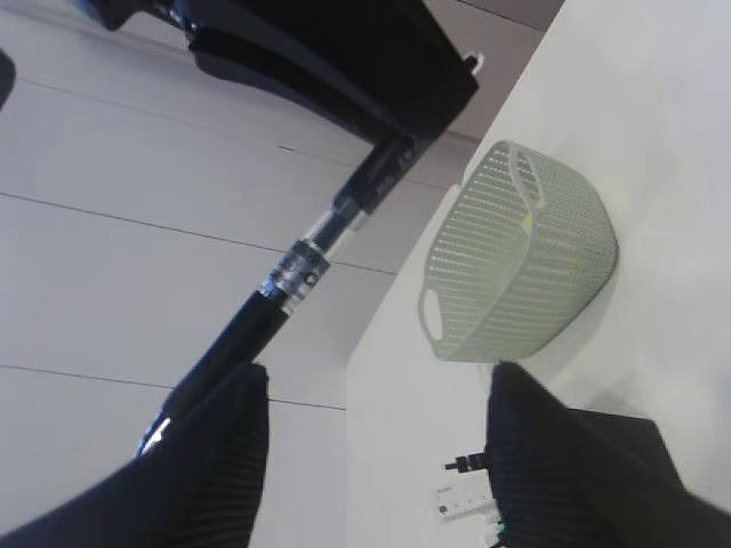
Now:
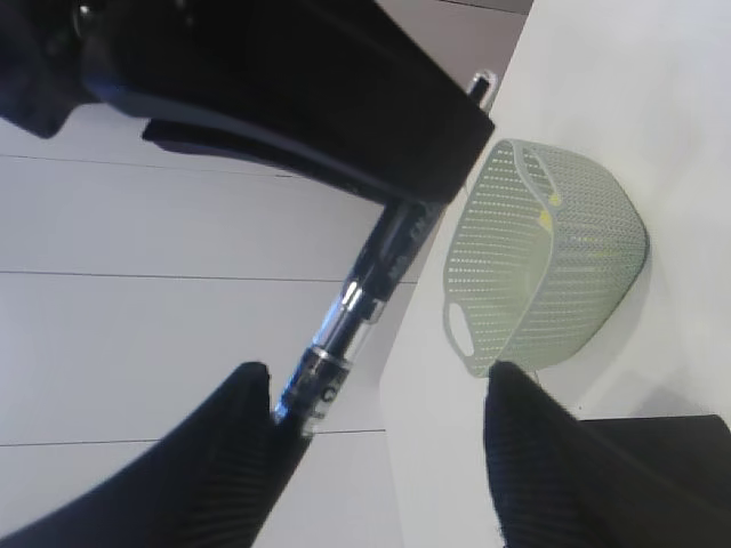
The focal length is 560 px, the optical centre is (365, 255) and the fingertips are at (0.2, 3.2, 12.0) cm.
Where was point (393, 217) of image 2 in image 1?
[383, 151]
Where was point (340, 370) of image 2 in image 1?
[323, 261]
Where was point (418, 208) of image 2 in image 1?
[408, 141]
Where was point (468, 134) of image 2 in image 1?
[457, 90]
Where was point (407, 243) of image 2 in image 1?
[394, 168]
